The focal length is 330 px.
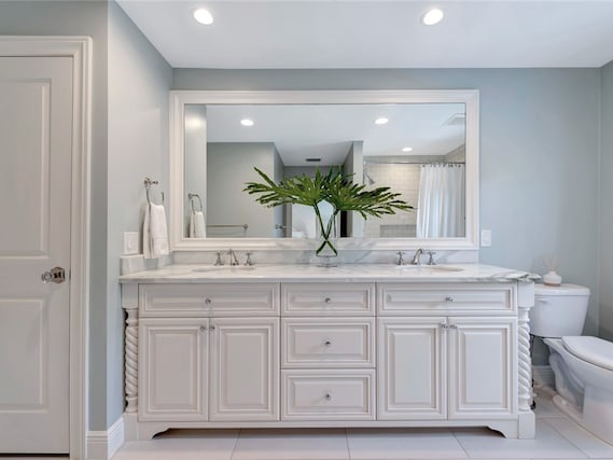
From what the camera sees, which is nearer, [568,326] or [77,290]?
[77,290]

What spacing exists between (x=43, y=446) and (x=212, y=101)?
6.90 feet

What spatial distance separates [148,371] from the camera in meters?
1.70

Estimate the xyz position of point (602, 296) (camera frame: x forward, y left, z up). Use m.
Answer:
(2.24, -2.01, -0.45)

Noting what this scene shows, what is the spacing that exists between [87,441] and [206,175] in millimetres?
1585

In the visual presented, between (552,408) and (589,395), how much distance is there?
12.7 inches

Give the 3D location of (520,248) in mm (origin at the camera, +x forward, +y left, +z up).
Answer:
(2268, -1469, -125)

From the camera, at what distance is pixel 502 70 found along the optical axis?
227 cm

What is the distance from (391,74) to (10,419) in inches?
112

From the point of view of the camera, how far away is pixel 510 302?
1707 mm

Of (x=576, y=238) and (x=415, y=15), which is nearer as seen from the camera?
(x=415, y=15)

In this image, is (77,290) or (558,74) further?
(558,74)

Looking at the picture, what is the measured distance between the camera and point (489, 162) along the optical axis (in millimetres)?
2271

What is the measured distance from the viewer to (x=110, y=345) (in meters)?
1.62

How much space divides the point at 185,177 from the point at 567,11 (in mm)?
2369

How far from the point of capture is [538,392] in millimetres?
2223

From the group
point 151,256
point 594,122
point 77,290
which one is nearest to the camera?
point 77,290

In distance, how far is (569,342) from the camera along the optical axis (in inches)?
71.4

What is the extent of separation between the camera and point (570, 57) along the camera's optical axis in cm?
212

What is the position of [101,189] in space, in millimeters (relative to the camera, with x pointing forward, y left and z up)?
(1591, 969, 194)

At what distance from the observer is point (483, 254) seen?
228cm

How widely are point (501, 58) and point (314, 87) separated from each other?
1224 millimetres

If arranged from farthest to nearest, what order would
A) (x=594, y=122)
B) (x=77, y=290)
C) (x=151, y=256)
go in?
(x=594, y=122) > (x=151, y=256) > (x=77, y=290)
